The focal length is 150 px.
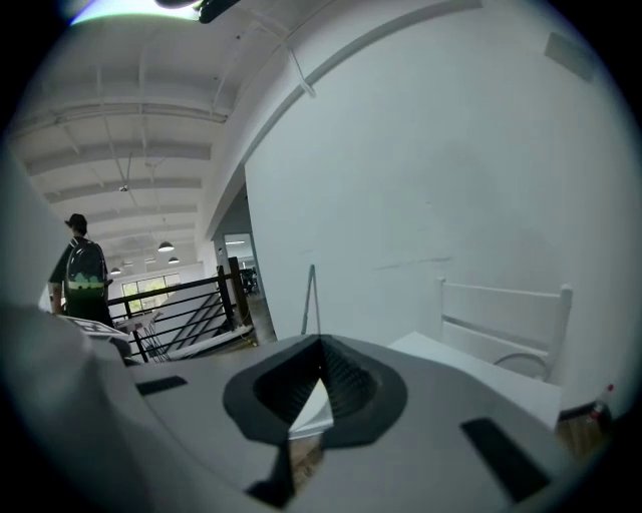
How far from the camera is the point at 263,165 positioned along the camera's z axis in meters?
1.11

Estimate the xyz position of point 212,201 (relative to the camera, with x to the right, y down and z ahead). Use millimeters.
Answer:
(-2058, -1035, 2372)

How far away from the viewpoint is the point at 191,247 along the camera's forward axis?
5.34 metres

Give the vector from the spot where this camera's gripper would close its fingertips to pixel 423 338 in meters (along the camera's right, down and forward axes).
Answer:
(0.307, 0.187, 0.261)

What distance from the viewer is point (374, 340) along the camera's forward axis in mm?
652

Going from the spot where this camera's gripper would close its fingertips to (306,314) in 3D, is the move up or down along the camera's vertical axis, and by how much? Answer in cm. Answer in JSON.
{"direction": "down", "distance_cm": 27.9}

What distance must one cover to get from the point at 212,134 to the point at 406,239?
11.946 feet

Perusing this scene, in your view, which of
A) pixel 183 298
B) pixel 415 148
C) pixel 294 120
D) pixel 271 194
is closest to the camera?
pixel 415 148

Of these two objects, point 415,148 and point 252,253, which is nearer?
point 415,148

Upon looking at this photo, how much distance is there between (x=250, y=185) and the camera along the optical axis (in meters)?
1.31

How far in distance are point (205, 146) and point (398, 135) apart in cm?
378.6

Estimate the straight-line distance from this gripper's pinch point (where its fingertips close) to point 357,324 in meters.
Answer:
0.69

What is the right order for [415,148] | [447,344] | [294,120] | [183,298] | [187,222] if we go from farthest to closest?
[187,222]
[183,298]
[294,120]
[415,148]
[447,344]

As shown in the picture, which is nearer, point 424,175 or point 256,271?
point 424,175

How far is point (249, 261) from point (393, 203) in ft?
17.98

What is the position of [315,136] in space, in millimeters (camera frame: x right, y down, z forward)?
(-39, -675, 716)

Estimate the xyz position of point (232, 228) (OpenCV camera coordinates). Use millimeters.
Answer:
(-2805, -881, 4268)

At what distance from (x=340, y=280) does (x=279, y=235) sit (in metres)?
0.57

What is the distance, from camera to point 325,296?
83.8 cm

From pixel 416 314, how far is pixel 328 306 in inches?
18.28

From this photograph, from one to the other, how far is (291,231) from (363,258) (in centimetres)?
52.2

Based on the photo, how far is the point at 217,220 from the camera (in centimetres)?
273.3

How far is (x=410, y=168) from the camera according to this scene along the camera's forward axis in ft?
1.50

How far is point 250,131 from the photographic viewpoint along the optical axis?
111.0 centimetres

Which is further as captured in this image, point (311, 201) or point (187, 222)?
point (187, 222)

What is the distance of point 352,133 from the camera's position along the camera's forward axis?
22.72 inches

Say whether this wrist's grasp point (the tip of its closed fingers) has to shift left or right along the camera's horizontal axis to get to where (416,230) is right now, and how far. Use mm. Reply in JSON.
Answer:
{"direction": "right", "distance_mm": 343}
